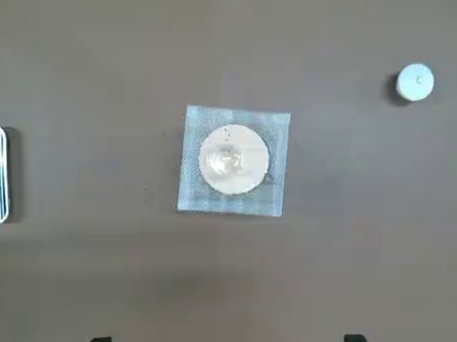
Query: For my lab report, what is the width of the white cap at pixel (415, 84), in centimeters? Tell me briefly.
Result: 5.1 cm, roughly.
